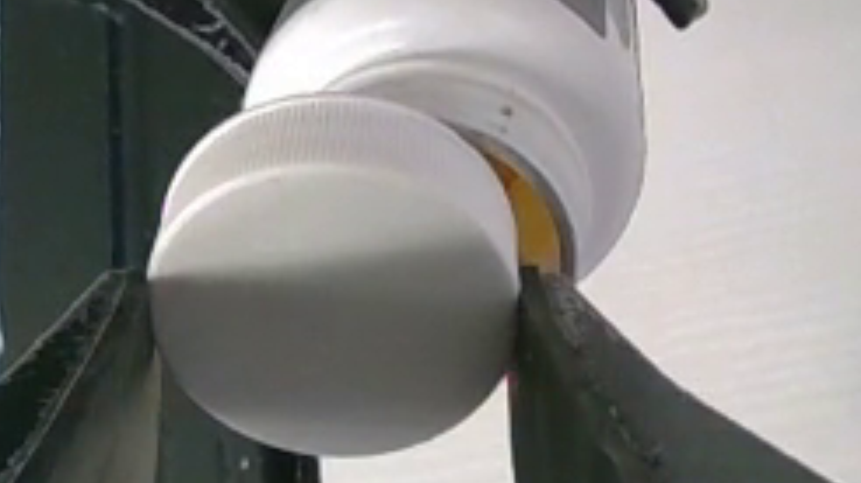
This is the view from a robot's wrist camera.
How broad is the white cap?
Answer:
3.6 centimetres
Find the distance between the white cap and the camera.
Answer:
13.5 centimetres
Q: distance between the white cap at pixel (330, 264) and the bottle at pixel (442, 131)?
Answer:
1.8 centimetres
